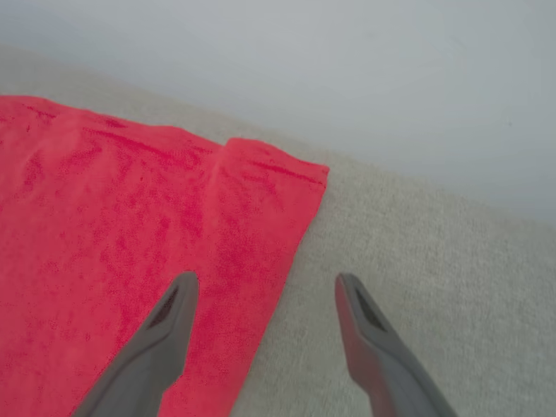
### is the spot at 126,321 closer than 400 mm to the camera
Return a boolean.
true

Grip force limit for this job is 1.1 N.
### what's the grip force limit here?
1.1 N

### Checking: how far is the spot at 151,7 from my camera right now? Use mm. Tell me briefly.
Somewhere near 407 mm.

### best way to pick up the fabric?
pinch a corner or edge gently

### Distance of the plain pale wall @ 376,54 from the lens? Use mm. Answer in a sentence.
I'd say 347 mm.

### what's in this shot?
A red cloth lies on a plain grey surface below a pale wall, with two dark gripper fingers at the bottom edge.

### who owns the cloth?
can't tell from a photo

